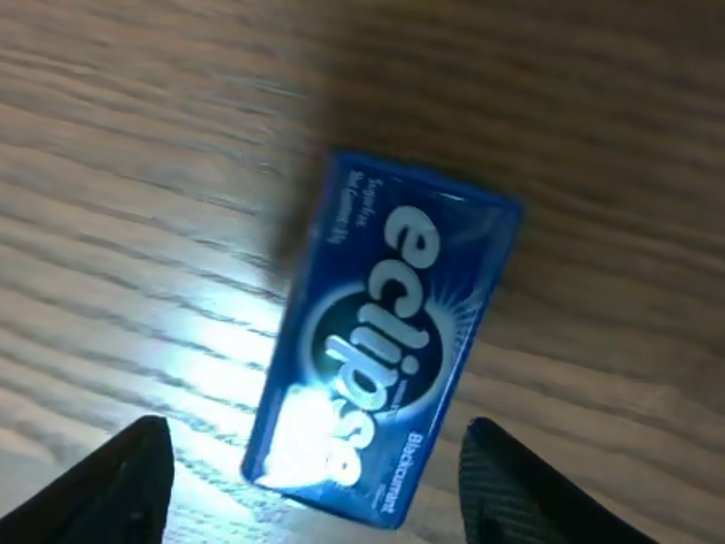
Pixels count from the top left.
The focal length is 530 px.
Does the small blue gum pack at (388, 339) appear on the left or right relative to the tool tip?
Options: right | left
right
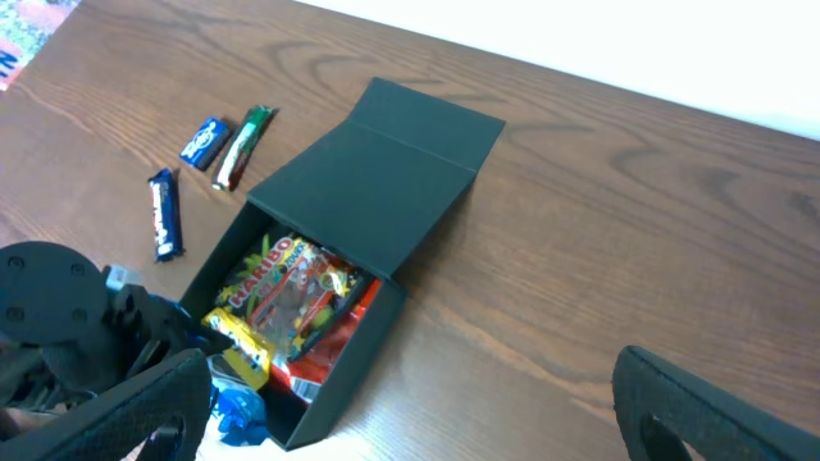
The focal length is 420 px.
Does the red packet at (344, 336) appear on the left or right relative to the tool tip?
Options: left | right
left
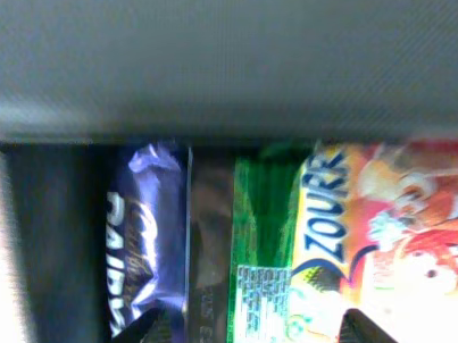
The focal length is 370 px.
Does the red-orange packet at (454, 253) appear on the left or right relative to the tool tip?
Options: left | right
right
